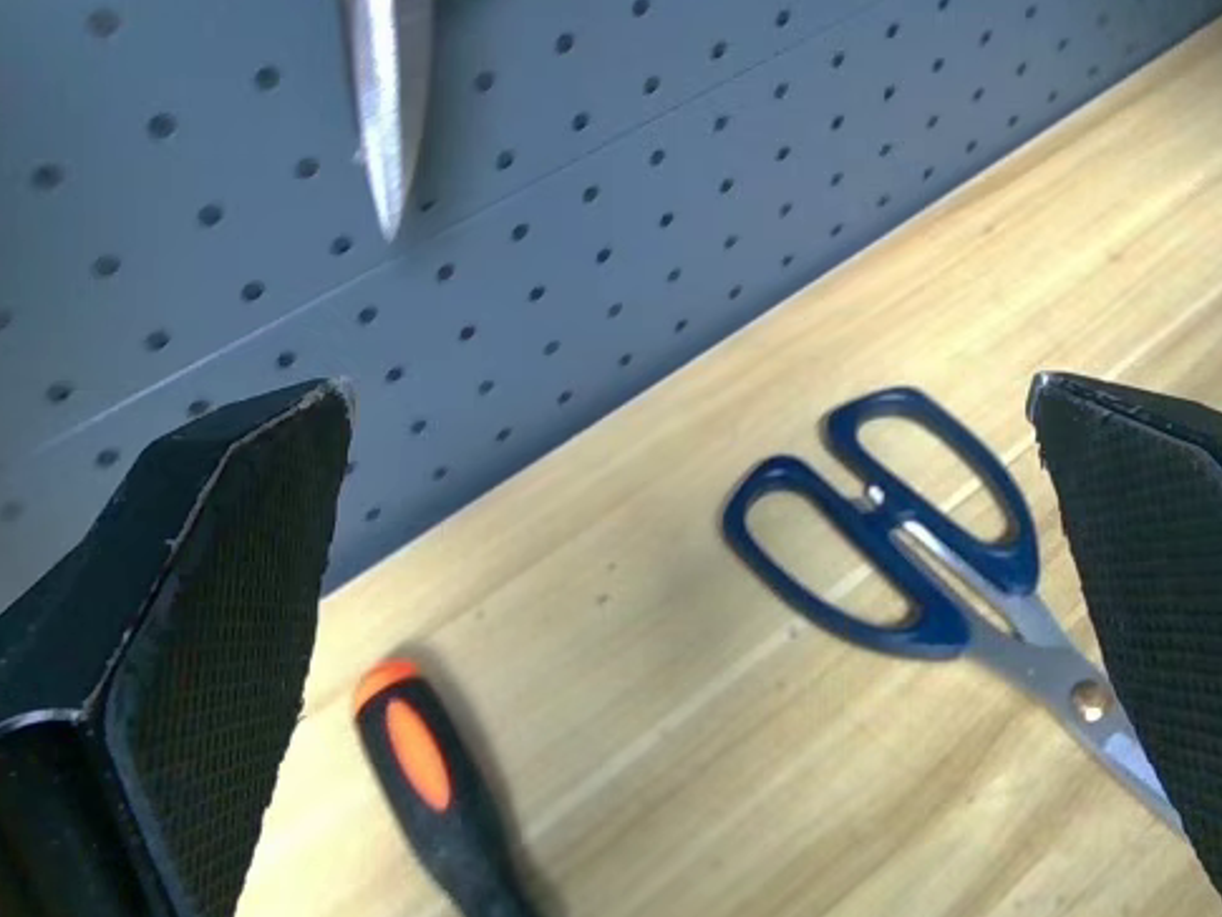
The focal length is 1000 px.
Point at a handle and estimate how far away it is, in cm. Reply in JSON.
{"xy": [437, 792], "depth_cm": 24.1}
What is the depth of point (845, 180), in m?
0.368
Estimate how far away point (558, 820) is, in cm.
25.8
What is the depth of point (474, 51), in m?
0.243
